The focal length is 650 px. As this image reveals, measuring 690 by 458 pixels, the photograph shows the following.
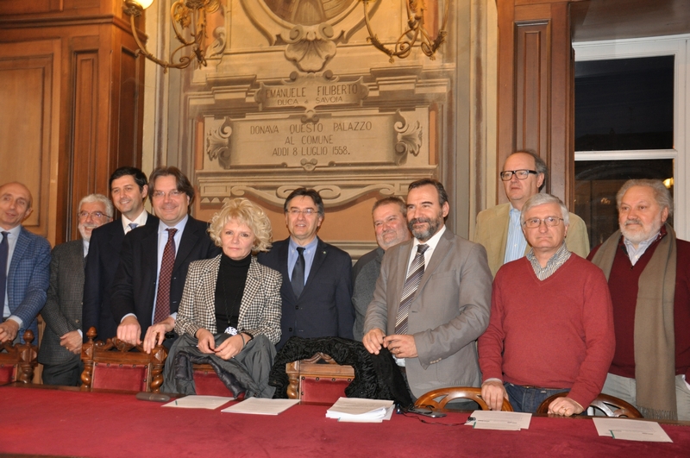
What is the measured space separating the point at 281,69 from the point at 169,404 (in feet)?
10.7

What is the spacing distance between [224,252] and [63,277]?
1448mm

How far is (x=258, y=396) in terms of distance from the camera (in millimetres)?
2725

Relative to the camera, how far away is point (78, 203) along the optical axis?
4.93 meters

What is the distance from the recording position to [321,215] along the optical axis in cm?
359

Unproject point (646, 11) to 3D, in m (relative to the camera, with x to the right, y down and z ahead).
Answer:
(1.95, -1.41, 4.21)

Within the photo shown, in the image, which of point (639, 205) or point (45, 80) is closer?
point (639, 205)

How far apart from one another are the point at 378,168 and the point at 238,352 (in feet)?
7.73

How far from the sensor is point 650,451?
181 centimetres

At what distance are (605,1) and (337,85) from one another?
1.92 metres

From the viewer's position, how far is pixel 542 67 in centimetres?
417

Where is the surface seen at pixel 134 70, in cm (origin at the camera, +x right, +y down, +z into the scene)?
(-168, -127, 520)

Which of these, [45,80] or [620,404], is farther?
[45,80]

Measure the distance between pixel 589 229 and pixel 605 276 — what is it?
157cm

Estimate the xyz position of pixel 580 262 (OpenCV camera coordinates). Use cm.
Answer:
(101, 14, 279)

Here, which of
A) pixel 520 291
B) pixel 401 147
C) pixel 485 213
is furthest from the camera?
pixel 401 147

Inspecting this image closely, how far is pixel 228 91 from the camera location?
16.8ft

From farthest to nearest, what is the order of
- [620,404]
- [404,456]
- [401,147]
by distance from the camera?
[401,147] > [620,404] > [404,456]

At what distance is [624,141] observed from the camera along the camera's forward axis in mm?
4590

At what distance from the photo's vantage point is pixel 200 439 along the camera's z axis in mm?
1902

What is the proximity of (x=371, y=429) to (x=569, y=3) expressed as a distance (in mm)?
3233

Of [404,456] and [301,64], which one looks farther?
[301,64]

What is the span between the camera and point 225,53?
5137 millimetres
